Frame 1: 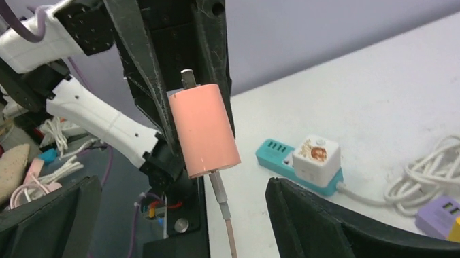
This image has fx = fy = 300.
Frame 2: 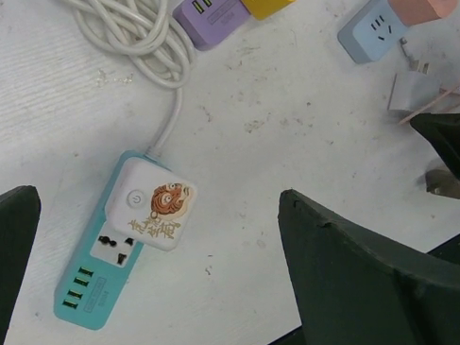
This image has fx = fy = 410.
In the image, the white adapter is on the left.
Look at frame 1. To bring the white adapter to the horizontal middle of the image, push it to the left.
